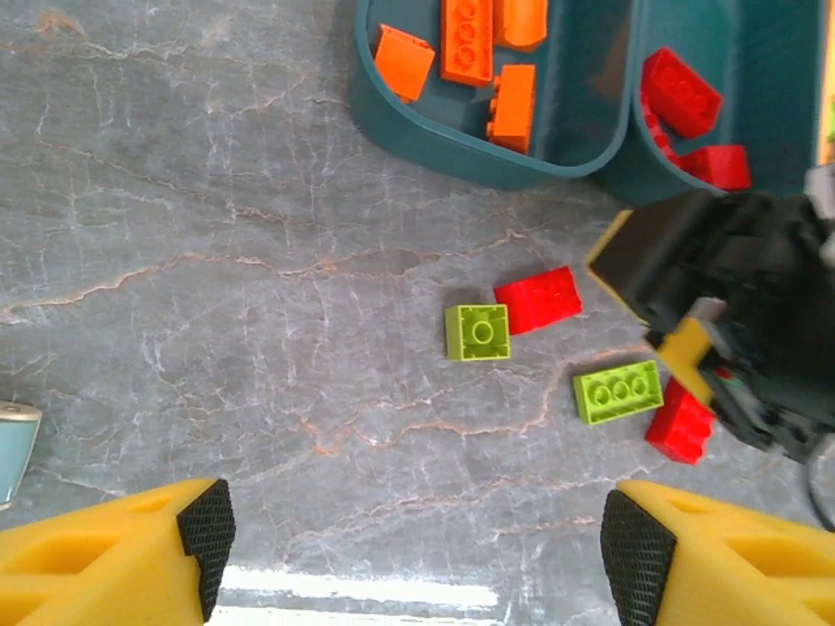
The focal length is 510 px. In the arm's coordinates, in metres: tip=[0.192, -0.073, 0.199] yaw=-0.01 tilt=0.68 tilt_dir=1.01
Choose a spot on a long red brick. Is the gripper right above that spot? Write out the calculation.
Long red brick: pixel (679, 423)
Going straight down, the gripper lands at: (279, 419)
Offset right in the image ~ 0.262 m
Offset up in the image ~ -0.012 m
Image right, in the arm's axes = (cos(yaw), sin(yaw)) = (cos(-0.01), sin(-0.01)) = (1.000, -0.010)
Image up, in the arm's axes = (-sin(yaw), cos(yaw)) = (0.010, 1.000)
Move = offset right * image right + offset up * image up = 0.262 * (1.000, -0.010) + (-0.012) * (0.010, 1.000) = (0.262, -0.015) m
Goal = tip + move = (0.192, -0.073) + (0.262, -0.015) = (0.454, -0.088) m
Distance to move = sqrt(0.262**2 + (-0.015)**2) = 0.262 m
Lined up (within 0.02 m)? 0.262 >= 0.02, so no
